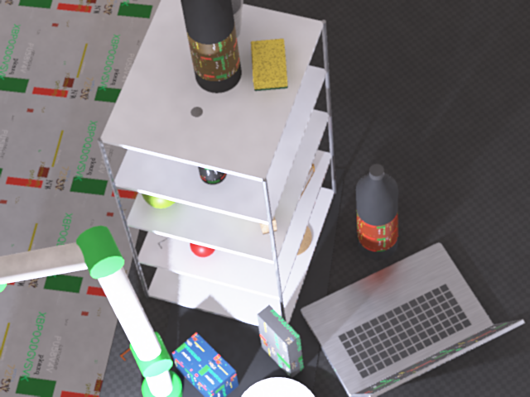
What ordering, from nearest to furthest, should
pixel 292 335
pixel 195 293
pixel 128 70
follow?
pixel 292 335
pixel 195 293
pixel 128 70

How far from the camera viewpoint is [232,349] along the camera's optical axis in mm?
3353

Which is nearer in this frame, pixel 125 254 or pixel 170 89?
pixel 170 89

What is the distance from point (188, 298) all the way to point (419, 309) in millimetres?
502

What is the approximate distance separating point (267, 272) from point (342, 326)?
0.733 feet

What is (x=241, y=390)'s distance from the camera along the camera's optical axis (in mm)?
3304

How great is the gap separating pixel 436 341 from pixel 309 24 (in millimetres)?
772

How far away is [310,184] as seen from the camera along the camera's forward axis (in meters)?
3.351

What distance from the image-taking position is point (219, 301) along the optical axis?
11.167 ft

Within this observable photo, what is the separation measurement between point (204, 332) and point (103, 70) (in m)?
1.398

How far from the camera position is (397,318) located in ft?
10.986

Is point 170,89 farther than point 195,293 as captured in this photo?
No

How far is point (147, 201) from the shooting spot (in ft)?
10.251

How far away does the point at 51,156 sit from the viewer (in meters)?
4.425

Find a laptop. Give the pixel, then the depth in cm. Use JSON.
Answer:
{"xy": [400, 322], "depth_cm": 334.3}

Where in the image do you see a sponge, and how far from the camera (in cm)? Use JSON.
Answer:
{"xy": [269, 64], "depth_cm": 289.8}

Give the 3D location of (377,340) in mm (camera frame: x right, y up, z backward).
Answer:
(239, -302, -3326)

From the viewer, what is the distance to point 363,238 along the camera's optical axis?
3.379m

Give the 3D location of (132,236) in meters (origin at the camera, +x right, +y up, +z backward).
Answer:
(-0.361, -0.103, -4.277)
